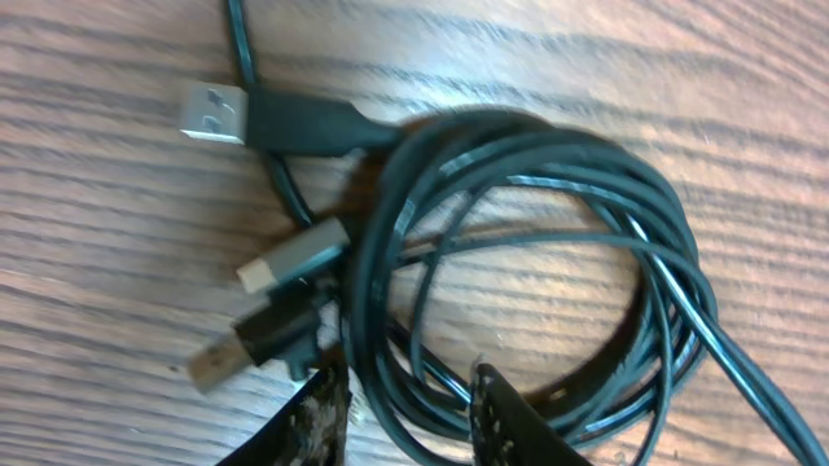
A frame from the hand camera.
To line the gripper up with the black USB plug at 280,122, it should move 3.2 cm to the left and 5.2 cm up.
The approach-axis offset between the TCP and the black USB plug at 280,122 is 3.4 cm.
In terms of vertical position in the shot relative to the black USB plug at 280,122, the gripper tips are further down.
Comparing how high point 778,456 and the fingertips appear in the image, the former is lower.
